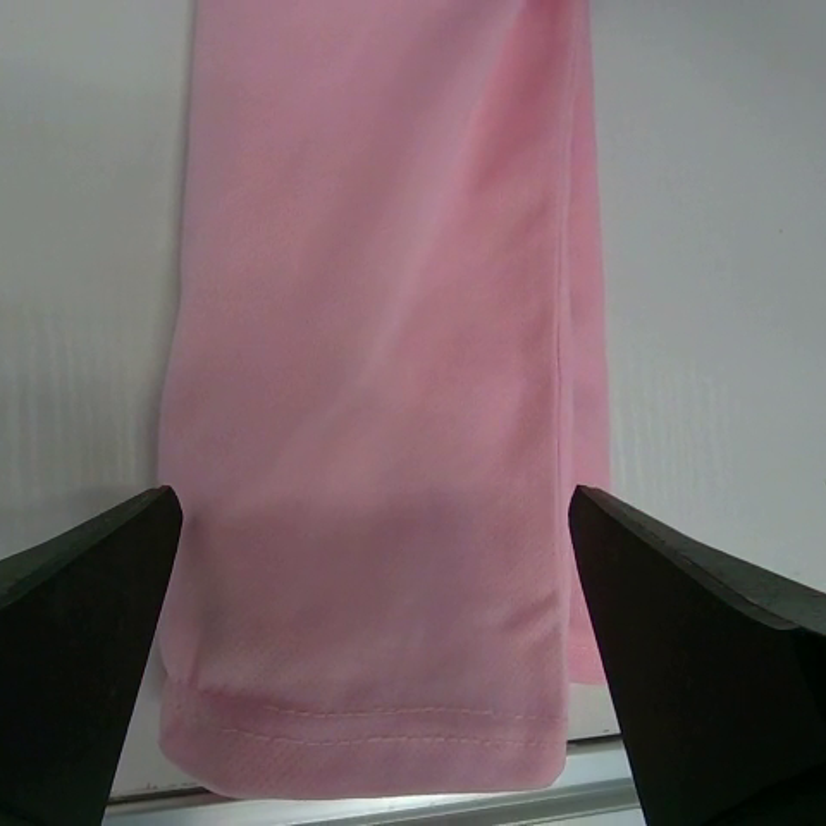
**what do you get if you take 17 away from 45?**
28

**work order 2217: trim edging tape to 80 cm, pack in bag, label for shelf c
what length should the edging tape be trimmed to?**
80 cm

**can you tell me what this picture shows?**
a folded piece of pink cloth with a stitched hem lies on a white surface between two dark gripper fingers.

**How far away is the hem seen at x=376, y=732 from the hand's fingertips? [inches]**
2.3 inches

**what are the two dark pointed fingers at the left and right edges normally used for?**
gripping and picking things up

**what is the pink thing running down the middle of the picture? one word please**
cloth

